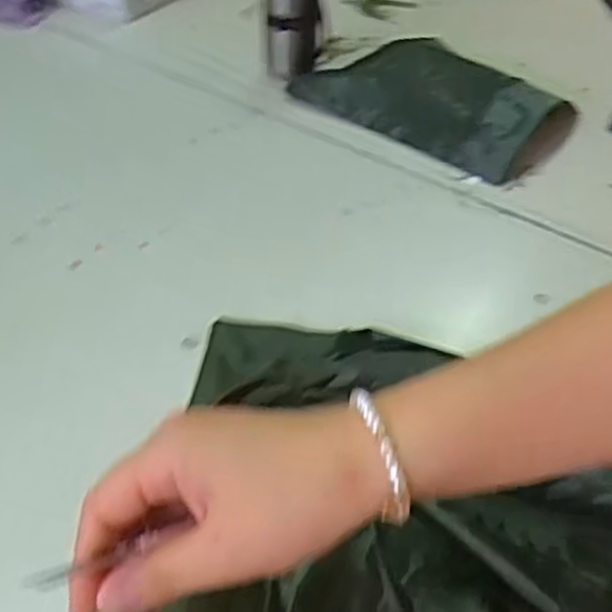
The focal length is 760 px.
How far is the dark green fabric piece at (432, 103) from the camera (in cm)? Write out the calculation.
Opposite edges: (293, 76), (523, 176)
Actual span: about 31.8 cm
Apparent span = sqrt((523 - 293)^2 + (176 - 76)^2) = 251 px
Distance = focal length * actual span / apparent span = 760 * 31.8 / 251 = 96.3 cm
